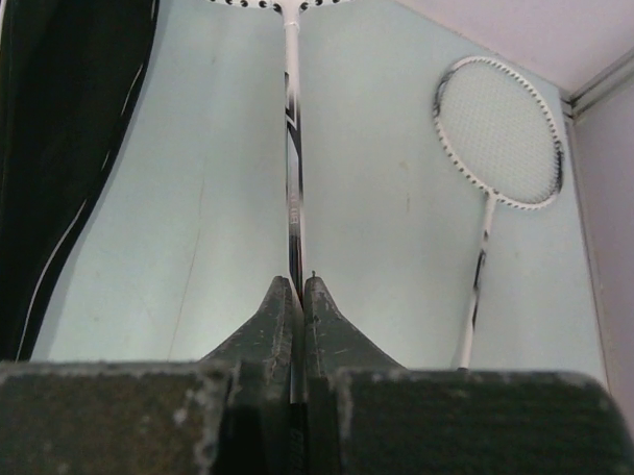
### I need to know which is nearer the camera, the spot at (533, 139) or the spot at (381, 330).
spot at (381, 330)

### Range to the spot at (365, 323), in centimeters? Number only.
38.3

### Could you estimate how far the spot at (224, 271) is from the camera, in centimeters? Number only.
35.2

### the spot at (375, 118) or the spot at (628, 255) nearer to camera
spot at (375, 118)

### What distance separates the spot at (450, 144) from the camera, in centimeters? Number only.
52.2

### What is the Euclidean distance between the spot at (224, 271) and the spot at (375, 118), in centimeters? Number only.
25.2

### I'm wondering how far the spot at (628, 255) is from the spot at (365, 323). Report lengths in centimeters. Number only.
39.7

